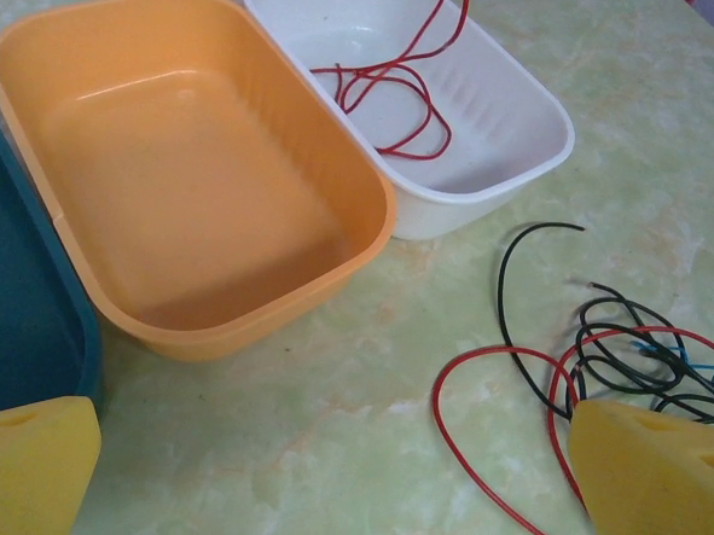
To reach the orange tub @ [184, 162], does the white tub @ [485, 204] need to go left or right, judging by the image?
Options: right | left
left
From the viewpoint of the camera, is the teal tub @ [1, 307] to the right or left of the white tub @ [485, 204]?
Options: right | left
left
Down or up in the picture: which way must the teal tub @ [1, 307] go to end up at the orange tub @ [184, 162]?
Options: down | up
up
